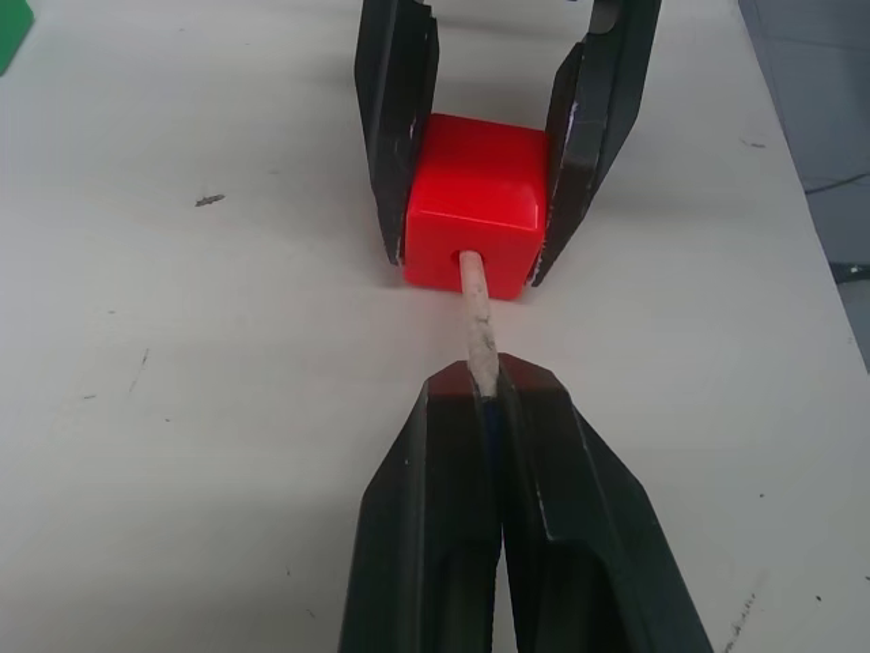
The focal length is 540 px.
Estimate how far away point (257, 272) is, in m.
0.14
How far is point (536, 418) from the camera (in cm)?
7.1
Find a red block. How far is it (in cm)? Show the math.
Pixel: (479, 191)
Opposite edges: (411, 196), (545, 218)
Apparent span = sqrt((545 - 411)^2 + (218 - 196)^2) = 136 px
True span: about 2.9 cm
Depth = focal length * true span / apparent span = 540 * 2.9 / 136 = 11.5 cm
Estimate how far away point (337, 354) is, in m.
0.13
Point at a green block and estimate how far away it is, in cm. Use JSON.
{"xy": [10, 40], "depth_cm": 16.4}
